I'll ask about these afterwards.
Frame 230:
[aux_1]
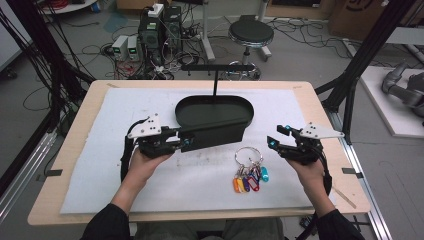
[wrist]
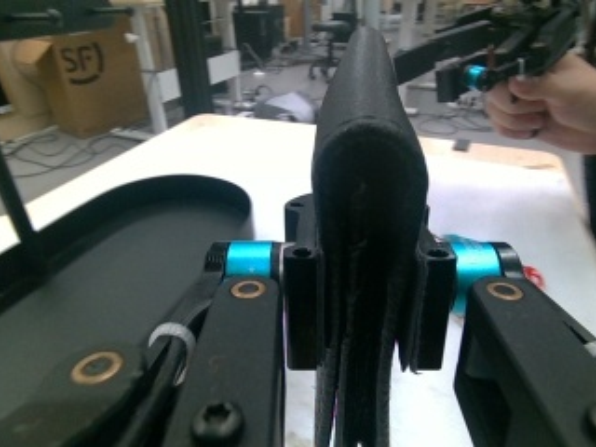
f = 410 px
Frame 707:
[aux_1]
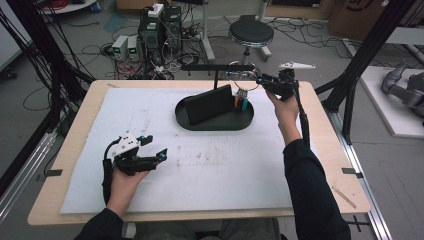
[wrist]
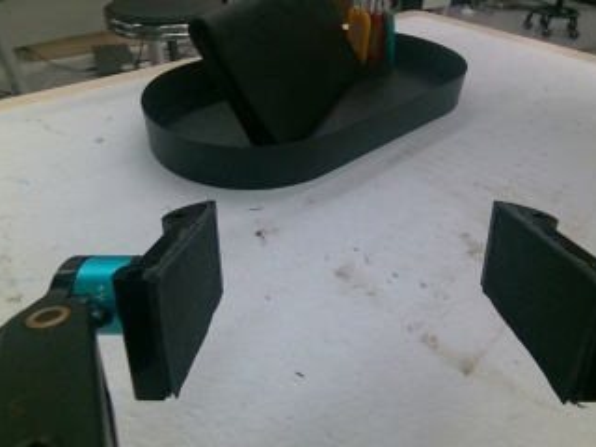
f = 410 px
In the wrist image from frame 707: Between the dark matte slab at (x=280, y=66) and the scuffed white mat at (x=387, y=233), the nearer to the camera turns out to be the scuffed white mat.
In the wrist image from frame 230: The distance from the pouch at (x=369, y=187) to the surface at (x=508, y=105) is 308 mm.
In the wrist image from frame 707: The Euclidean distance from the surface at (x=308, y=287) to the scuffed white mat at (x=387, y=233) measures 59 mm.
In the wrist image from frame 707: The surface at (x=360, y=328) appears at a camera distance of 174 mm.
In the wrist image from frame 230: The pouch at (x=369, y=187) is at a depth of 73 mm.
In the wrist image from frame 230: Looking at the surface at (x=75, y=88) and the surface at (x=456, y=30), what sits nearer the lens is the surface at (x=456, y=30).
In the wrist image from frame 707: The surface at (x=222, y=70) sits 242 mm from the camera.
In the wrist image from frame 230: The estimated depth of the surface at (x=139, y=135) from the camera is 2283 mm.
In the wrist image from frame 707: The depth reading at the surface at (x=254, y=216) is 230 mm.
